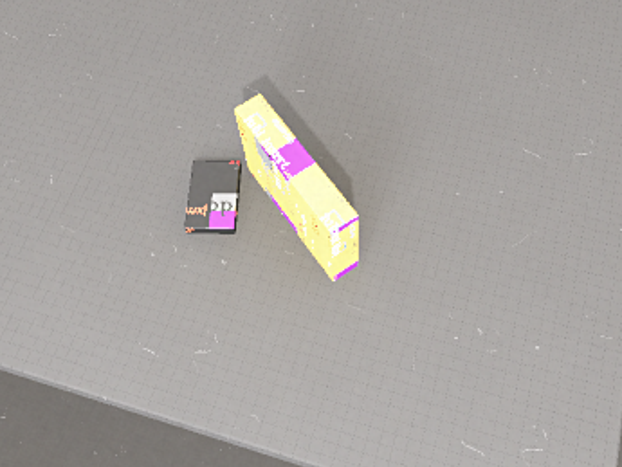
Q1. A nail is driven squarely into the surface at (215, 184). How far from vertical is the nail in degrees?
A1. 0

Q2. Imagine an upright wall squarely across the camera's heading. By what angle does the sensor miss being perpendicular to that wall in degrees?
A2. 25

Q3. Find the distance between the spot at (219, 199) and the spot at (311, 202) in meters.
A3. 0.13

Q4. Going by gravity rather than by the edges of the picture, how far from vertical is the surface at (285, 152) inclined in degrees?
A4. 89

